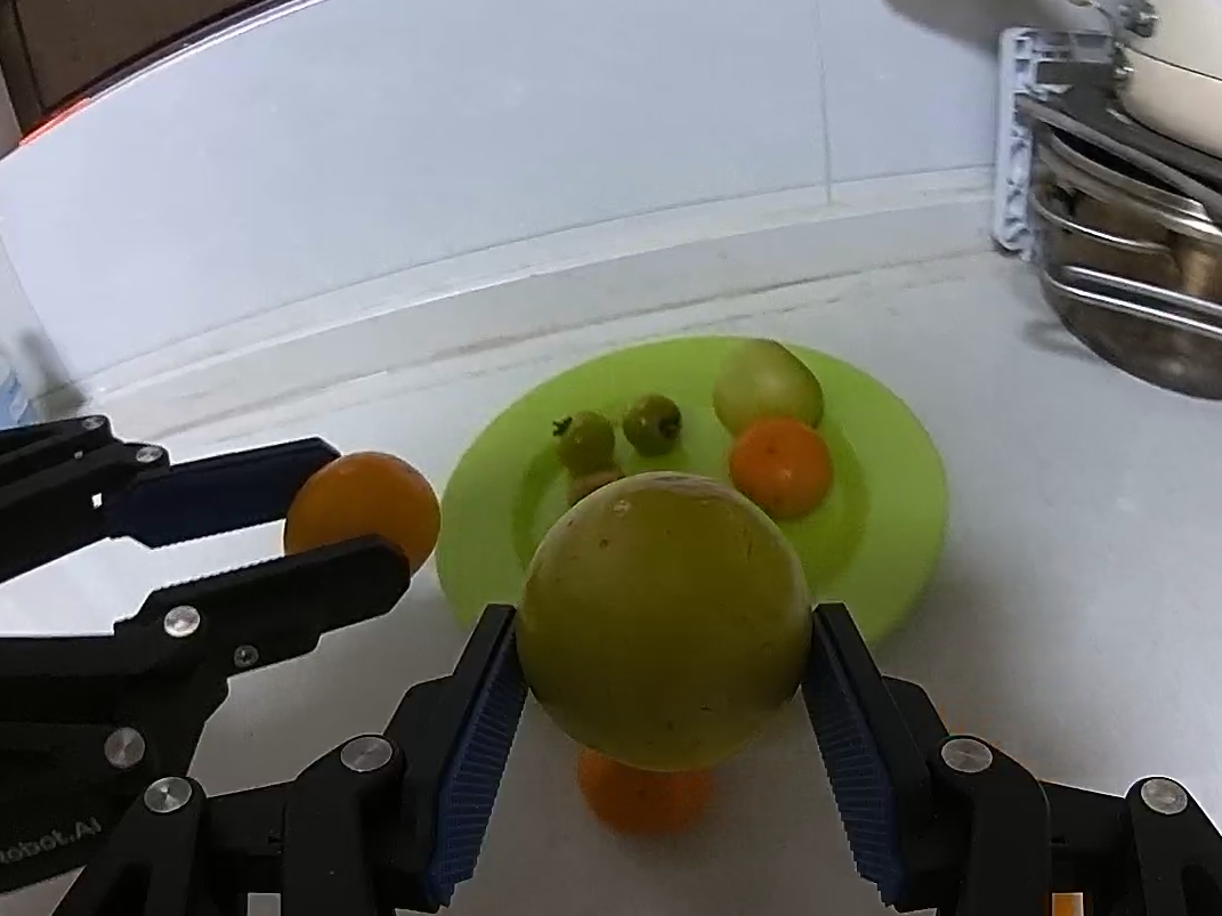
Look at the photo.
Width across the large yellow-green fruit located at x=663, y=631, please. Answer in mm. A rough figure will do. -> 45 millimeters
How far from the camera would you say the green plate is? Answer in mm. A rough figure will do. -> 268 millimeters
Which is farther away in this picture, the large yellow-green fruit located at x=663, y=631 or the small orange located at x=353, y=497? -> The small orange
